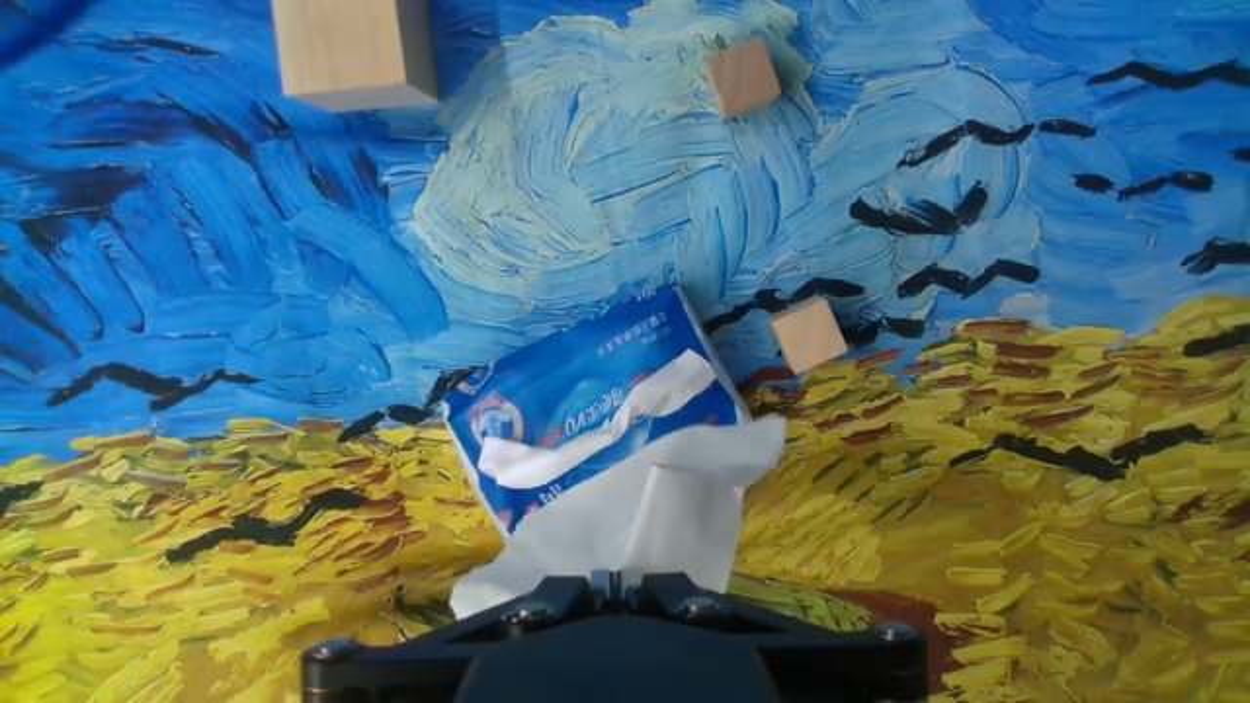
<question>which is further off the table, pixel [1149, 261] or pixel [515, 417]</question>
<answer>Pixel [515, 417]</answer>
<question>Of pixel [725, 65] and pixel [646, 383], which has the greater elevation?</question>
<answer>Pixel [646, 383]</answer>
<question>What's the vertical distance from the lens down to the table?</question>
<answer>About 47.7cm</answer>
